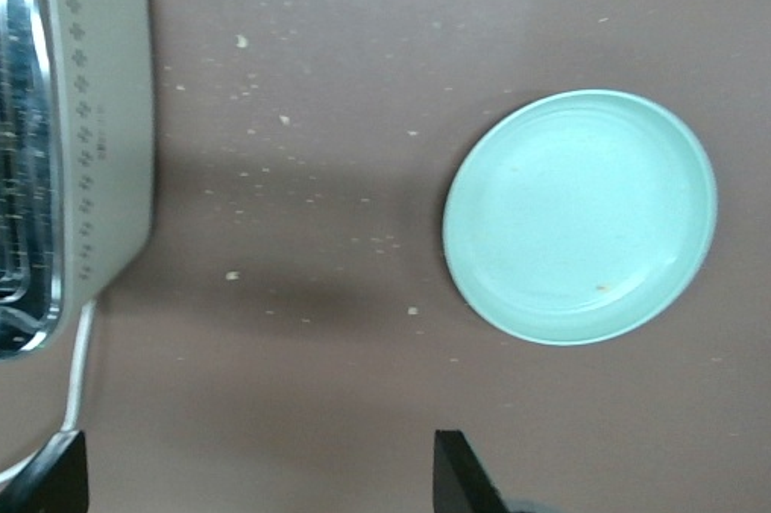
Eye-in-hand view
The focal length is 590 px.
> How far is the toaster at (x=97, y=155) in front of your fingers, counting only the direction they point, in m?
0.178 metres
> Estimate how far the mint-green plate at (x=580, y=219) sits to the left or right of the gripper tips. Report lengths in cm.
right by 23.0 centimetres
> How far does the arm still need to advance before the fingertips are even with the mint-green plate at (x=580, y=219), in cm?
30.1 centimetres
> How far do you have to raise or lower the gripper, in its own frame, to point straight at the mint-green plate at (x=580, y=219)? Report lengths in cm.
up by 3.7 centimetres
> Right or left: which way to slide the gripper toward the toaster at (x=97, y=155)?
left
